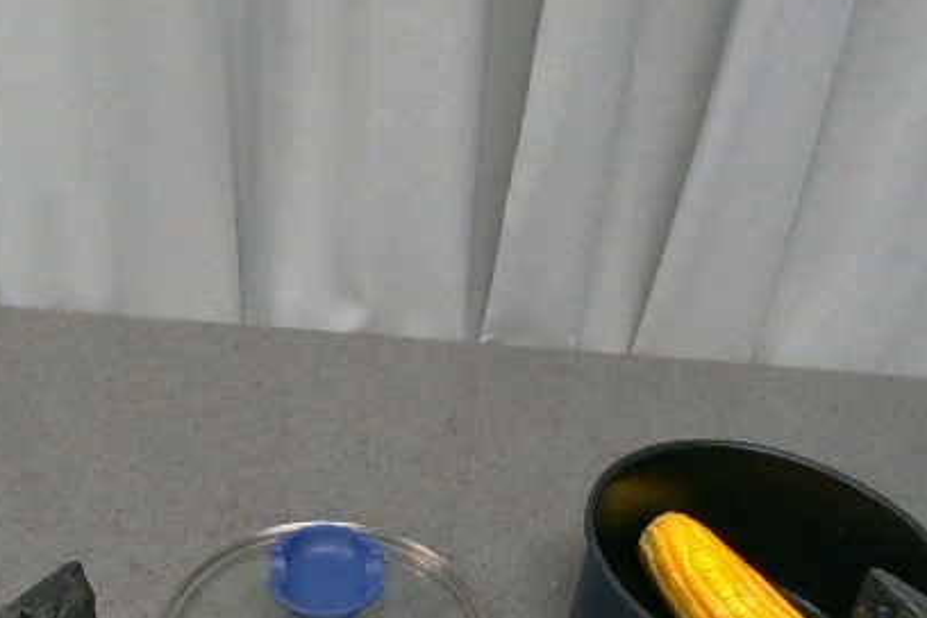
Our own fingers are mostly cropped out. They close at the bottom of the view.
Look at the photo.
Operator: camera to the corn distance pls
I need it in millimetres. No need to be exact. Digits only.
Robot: 412
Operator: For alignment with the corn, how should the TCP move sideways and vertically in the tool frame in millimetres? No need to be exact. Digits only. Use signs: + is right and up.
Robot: 150, -212
